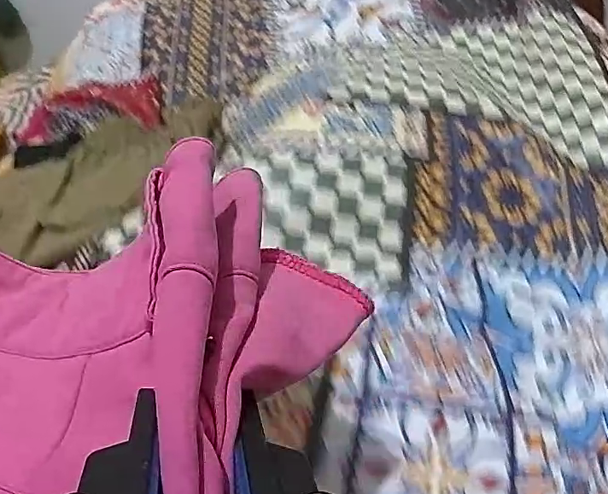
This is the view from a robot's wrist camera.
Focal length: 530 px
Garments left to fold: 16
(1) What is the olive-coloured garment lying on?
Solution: A patterned patchwork cloth
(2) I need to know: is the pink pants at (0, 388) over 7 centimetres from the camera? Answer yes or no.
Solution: yes
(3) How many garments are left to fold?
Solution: 16 garments
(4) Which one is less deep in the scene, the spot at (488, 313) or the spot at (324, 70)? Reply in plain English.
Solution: The spot at (488, 313) is nearer.
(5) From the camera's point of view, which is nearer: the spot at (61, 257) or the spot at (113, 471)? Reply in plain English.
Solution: The spot at (113, 471).
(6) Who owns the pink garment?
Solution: I can't tell from the photo who owns it.
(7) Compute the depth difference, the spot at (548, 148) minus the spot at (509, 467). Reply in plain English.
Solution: The spot at (548, 148) is farther by 17.1 centimetres.
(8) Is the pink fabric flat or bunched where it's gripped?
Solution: It is bunched up into folds.
